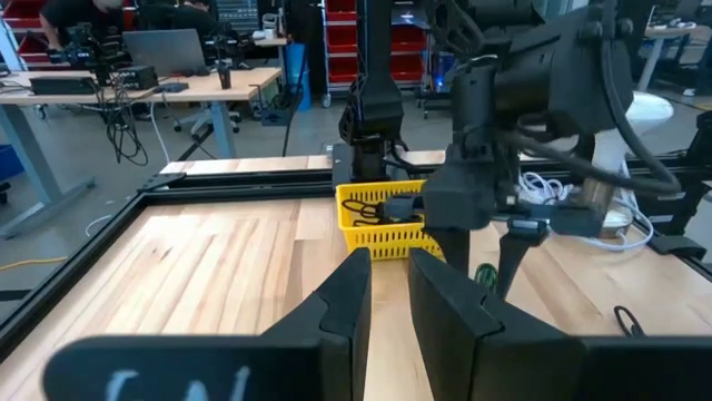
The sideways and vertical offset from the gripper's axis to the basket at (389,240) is 2.5 centimeters right and 12.8 centimeters down.
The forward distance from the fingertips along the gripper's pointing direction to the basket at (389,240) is 28.5 centimeters.
